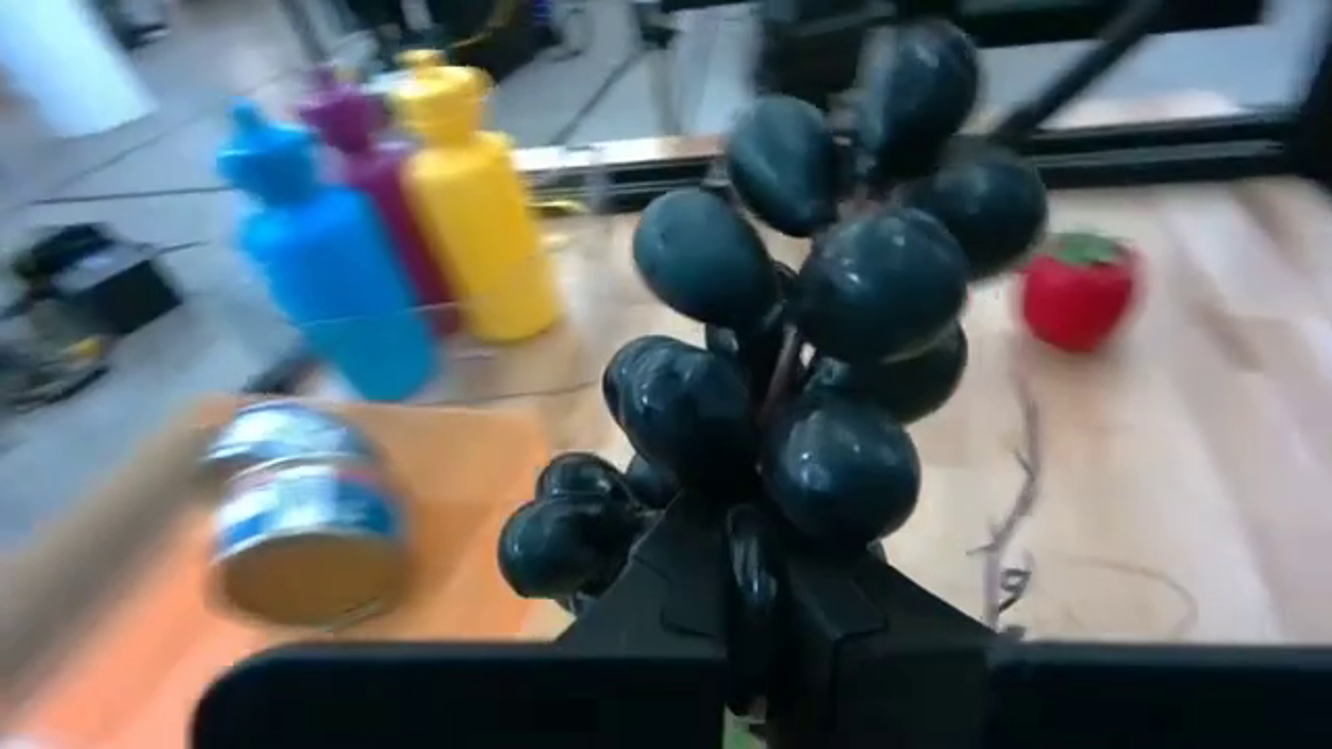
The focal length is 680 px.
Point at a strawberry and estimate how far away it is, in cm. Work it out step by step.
Pixel: (1079, 292)
Edge pixels: (1079, 234), (1079, 352)
Size in pixels = 352 - 234 = 118 px
True size ≈ 6.6 cm
Depth = focal length * true size / size in pixels = 680 * 6.6 / 118 = 38.0 cm
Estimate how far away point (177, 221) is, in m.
3.325
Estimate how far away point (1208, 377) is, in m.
0.361
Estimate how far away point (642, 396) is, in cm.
9.7
